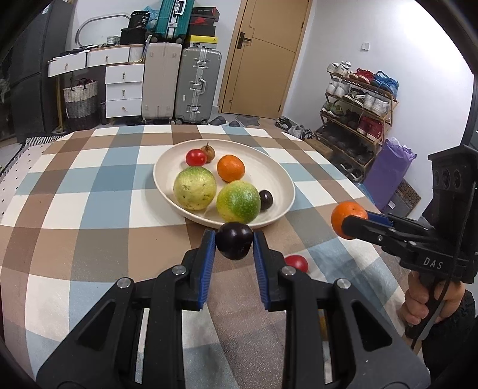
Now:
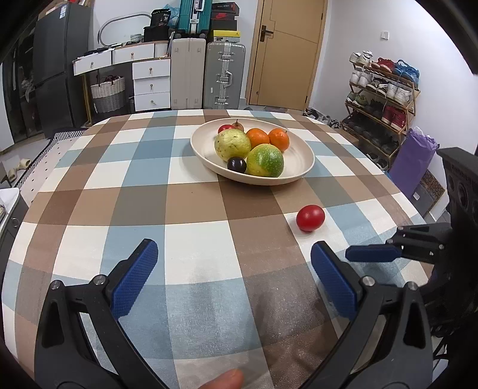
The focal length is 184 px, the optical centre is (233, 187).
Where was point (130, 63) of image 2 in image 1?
[104, 67]
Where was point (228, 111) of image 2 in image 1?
[198, 127]
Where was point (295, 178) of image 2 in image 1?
[273, 220]
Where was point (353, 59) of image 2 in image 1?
[331, 69]
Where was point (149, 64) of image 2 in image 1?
[123, 68]
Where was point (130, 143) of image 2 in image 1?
[90, 168]
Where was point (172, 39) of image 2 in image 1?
[148, 43]
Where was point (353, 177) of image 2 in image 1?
[334, 205]
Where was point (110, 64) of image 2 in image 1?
[84, 67]
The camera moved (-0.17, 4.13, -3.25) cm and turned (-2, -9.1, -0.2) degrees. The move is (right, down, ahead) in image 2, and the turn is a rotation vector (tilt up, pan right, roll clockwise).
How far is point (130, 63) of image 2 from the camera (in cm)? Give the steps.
Same point in image 1: (104, 67)
Lens distortion: too large to triangulate
Depth ≈ 126.3 cm
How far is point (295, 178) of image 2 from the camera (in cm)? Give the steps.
Same point in image 1: (273, 220)
Lens distortion: small
Corrected for the turn = (273, 220) rotated by (2, 9.1, 0.2) degrees = (305, 215)
Disparity in y = 215 − 178 = 37 px
Pixels from centre = 215 − 187 = 28 px
Depth = (focal length × move down − pixels from centre × move ahead) / disparity = (184 × 4.13 − 28 × (-3.25)) / 37 = (759.92 − (-91)) / 37 = 850.92 / 37 = 23.0 cm
